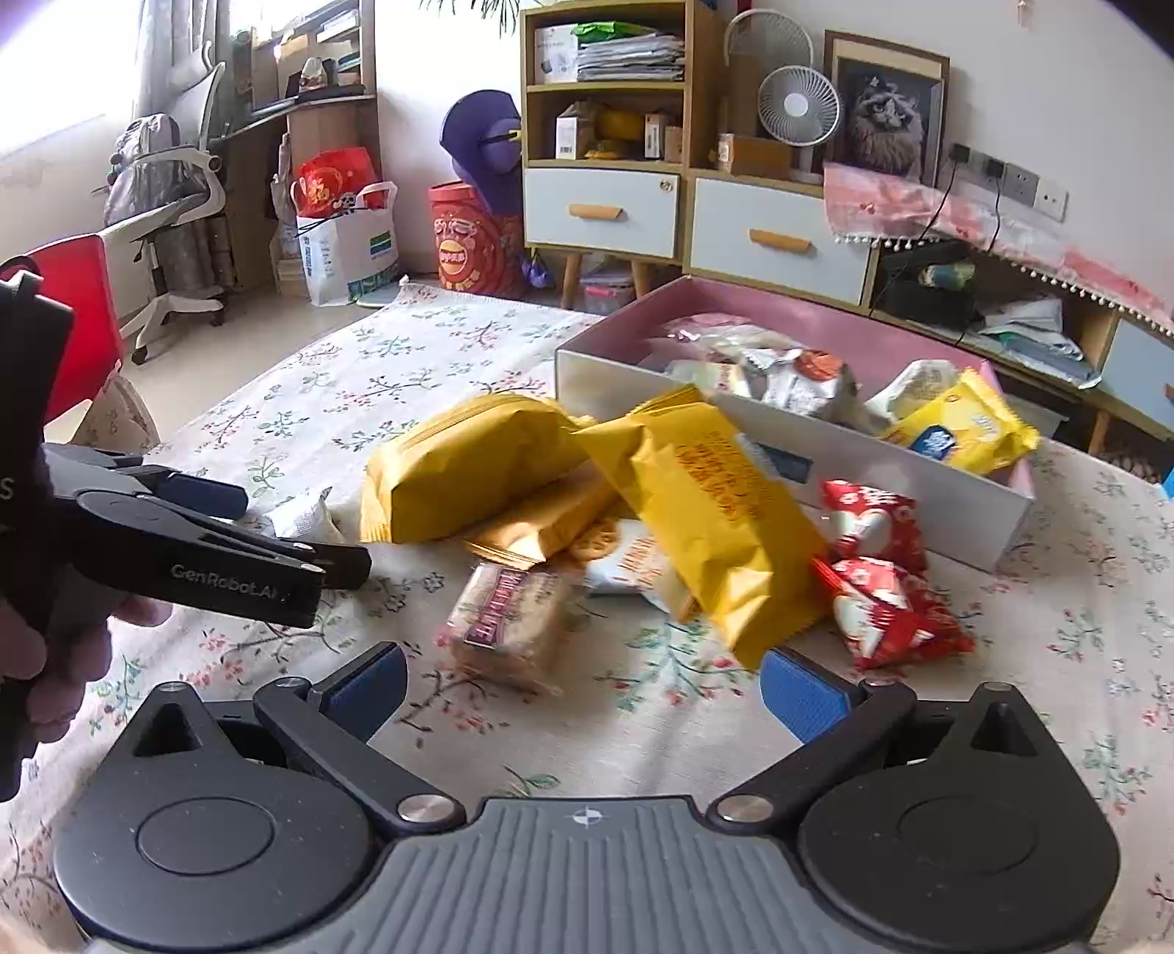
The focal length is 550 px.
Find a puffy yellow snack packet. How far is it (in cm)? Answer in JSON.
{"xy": [711, 498], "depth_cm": 18.2}
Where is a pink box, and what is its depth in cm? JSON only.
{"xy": [972, 518], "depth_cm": 20.3}
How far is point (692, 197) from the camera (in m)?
0.929
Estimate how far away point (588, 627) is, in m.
0.197
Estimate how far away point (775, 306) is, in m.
0.377
